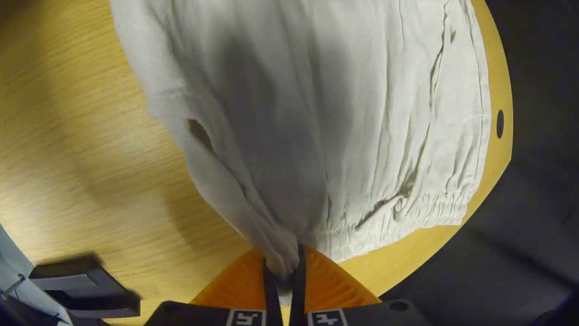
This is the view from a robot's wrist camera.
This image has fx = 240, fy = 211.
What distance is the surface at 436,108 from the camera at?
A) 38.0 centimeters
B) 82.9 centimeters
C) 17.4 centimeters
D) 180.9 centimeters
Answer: C)
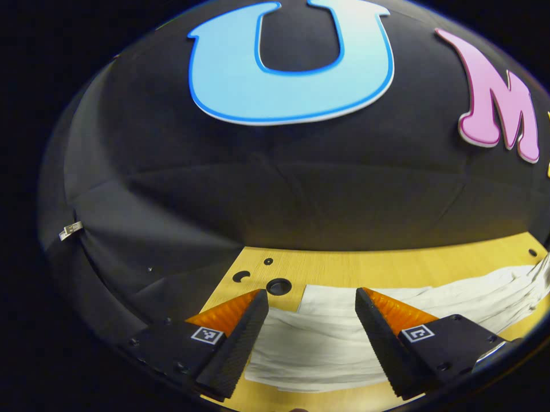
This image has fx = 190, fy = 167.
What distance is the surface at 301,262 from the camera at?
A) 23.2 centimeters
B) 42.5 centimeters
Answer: B)
